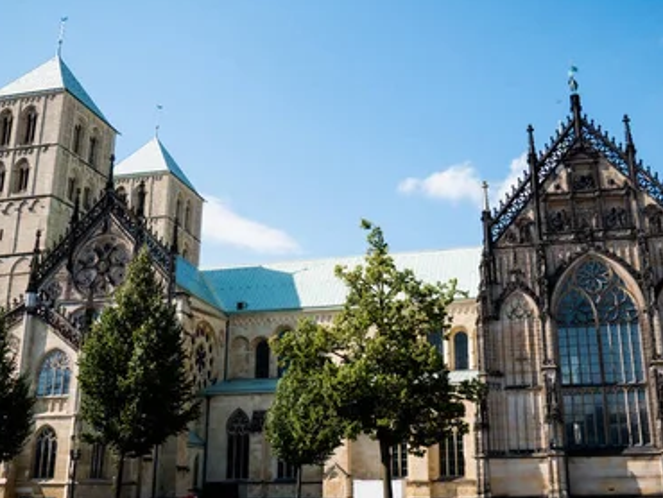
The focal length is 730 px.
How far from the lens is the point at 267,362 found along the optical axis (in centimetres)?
5844

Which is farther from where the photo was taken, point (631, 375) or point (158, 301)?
point (631, 375)

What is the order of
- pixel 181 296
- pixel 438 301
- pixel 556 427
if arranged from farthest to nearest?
pixel 181 296 > pixel 556 427 > pixel 438 301

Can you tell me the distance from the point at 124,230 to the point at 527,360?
29.2 metres

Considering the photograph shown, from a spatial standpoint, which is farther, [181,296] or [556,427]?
[181,296]

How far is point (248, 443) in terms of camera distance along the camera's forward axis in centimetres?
5292

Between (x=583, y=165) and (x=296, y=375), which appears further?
(x=583, y=165)

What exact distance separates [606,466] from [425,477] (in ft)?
40.0

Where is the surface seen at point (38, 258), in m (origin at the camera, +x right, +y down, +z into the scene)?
(-20.99, 0.72, 53.74)

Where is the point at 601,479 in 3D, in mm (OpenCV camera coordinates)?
(15225, 13000, 40605)

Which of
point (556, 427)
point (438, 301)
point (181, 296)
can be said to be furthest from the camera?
point (181, 296)

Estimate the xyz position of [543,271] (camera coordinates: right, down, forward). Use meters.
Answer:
(12.89, 1.37, 43.74)

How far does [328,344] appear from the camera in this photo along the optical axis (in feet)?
84.7

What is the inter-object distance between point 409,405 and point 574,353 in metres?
22.8

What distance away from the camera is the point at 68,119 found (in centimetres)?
6756

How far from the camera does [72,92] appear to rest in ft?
224

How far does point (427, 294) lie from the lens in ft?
83.7

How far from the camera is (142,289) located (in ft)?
86.9

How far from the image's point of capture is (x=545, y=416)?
135ft

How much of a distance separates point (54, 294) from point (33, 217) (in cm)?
1362

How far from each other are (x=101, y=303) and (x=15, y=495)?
1378 centimetres

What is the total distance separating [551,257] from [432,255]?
681 inches

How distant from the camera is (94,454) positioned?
145 ft
